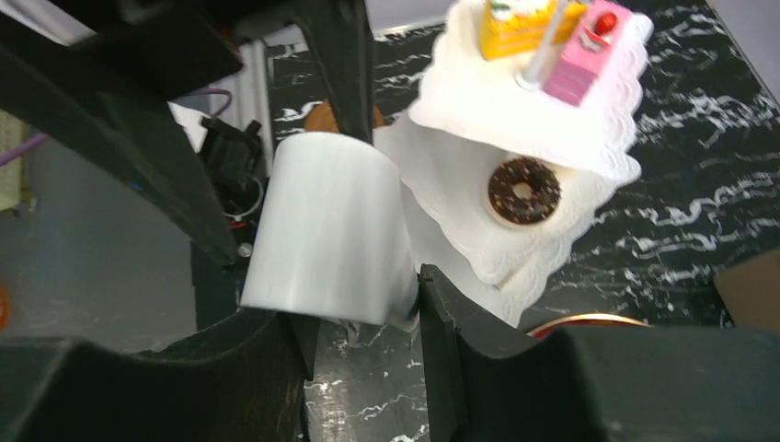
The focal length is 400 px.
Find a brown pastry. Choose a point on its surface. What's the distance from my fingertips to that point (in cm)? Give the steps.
Where the fingertips would meet: pixel (369, 272), depth ≈ 14.9 cm
Brown pastry: pixel (518, 211), depth ≈ 35.6 cm
Forward = object depth - fingertip depth = 35.6 - 14.9 = 20.7 cm
Right of the fingertips ≈ 12.2 cm
Down from the fingertips ≈ -3.0 cm
Distance = sqrt(forward^2 + right^2 + down^2) = sqrt(20.7^2 + 12.2^2 + (-3.0)^2) = 24.2 cm
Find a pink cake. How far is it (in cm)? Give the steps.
Position in the image: (583, 60)
Edge pixels: (568, 41), (606, 61)
Apparent size = sqrt((606 - 568)^2 + (61 - 41)^2) = 43 px
True size ≈ 2.8 cm
Distance from the camera = focal length * true size / apparent size = 400 * 2.8 / 43 = 26.0 cm
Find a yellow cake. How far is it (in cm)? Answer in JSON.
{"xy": [510, 32], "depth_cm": 28.0}
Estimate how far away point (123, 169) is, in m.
0.130
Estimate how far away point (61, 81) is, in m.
0.110
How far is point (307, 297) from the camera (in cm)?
9.4
